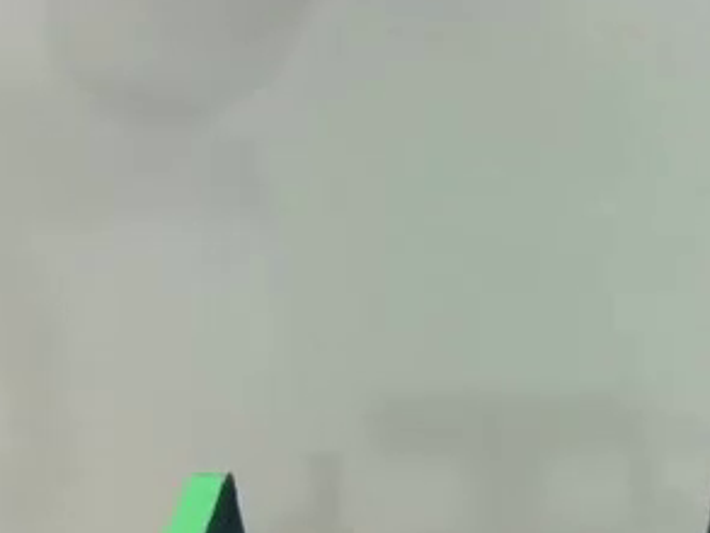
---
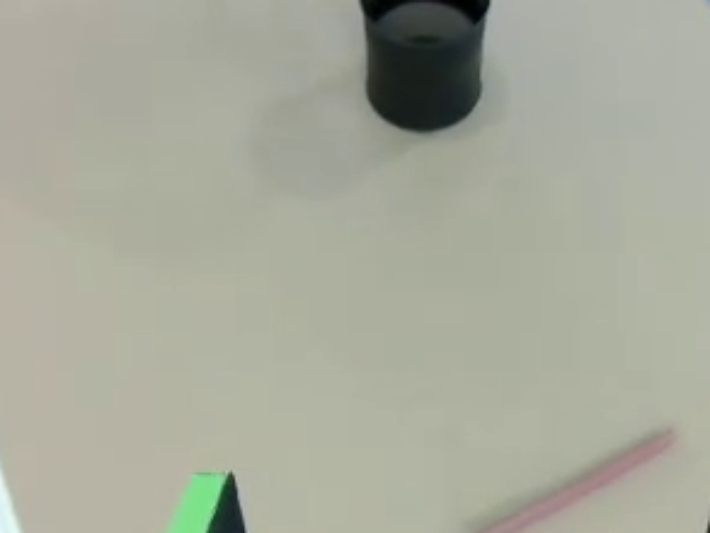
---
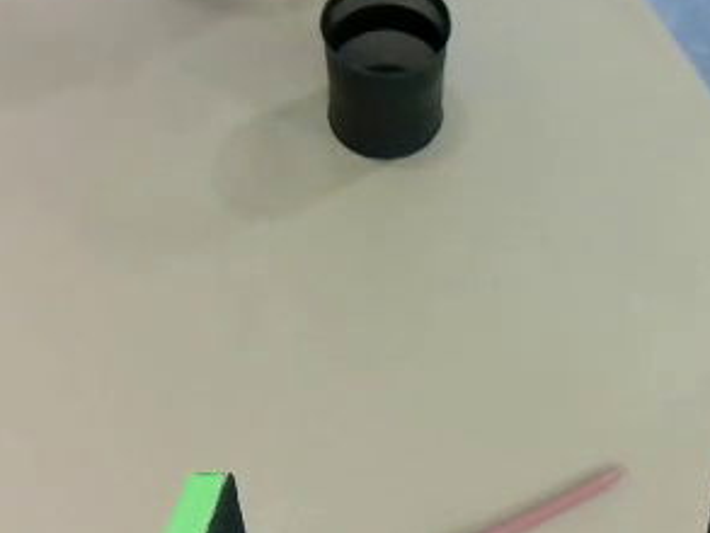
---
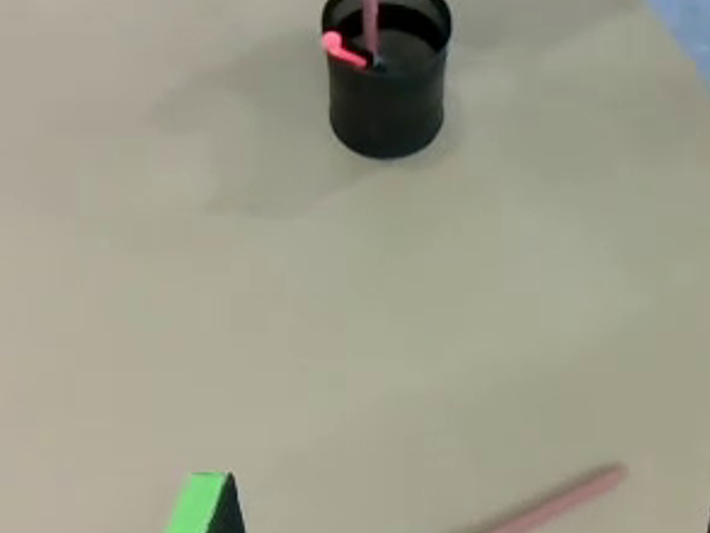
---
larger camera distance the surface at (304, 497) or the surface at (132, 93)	surface at (132, 93)
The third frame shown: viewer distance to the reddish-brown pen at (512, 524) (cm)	49.2
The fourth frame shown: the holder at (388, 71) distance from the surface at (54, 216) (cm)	25.6
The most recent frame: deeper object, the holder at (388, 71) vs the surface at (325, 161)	surface at (325, 161)
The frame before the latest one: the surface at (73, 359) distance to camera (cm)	55.2
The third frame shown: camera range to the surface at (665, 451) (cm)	51.1
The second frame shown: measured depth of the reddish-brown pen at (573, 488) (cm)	49.4
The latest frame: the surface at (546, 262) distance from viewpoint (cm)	57.0
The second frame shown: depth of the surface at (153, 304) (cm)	56.3
